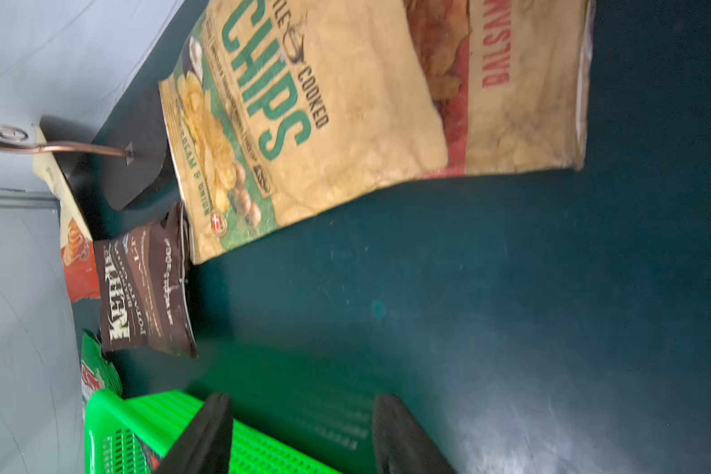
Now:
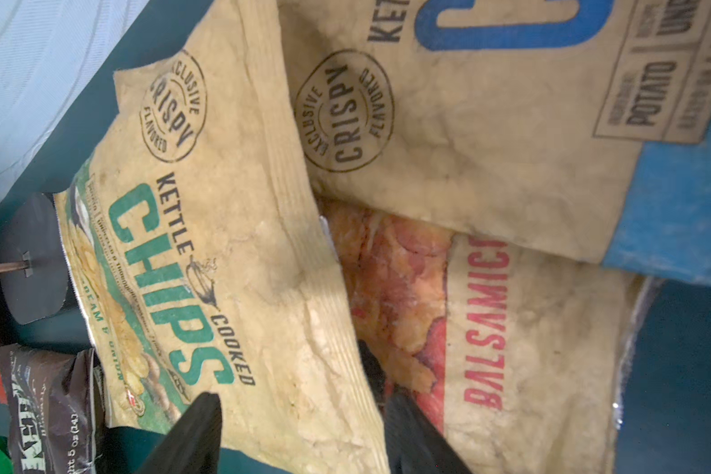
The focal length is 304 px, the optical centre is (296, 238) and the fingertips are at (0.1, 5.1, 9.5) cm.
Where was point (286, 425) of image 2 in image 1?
[352, 136]
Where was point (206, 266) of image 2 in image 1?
[300, 23]
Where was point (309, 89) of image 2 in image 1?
out of view
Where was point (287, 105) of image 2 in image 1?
out of view
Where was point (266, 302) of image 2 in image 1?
[343, 27]
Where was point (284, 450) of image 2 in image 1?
[349, 165]
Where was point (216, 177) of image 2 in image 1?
out of view
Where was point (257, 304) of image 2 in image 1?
[336, 34]
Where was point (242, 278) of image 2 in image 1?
[326, 15]
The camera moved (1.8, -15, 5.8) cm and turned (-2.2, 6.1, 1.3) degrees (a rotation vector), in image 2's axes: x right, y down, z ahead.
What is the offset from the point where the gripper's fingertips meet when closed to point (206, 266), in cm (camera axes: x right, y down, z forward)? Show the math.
In image 1: (300, 23)
Lens distortion: small, but non-square pixels can throw off triangulation
Depth by eye ≈ 13.9 cm
Right of the camera = (x - centre x) × depth / focal length = (206 - 296) × 13.9 / 304 = -4.1 cm
Down from the camera = (y - centre y) × depth / focal length = (266 - 238) × 13.9 / 304 = 1.3 cm
From the fingertips = (right, down, depth) - fingertips = (-4.1, 1.3, 13.9) - (0.1, 5.1, 9.5) = (-4.2, -3.8, 4.4) cm
Would the fingertips close on that exact spot? no
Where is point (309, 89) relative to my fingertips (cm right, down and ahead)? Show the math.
In image 1: out of view, so can't triangulate
Depth by eye ≈ 13.4 cm
Right of the camera ≈ 0.6 cm
Down from the camera ≈ -6.1 cm
From the fingertips = (right, down, depth) - fingertips = (0.6, -6.1, 13.4) - (0.1, 5.1, 9.5) = (0.5, -11.2, 3.9) cm
Would the fingertips close on that exact spot? no
